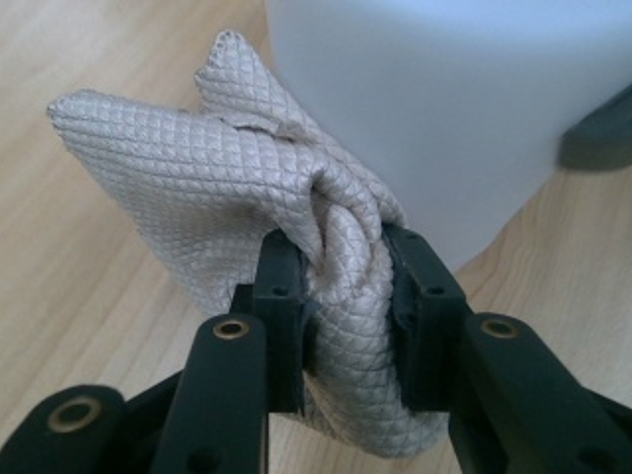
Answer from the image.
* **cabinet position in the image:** cabinet not visible
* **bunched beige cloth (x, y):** [224, 186]
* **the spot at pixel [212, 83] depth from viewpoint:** 105 mm
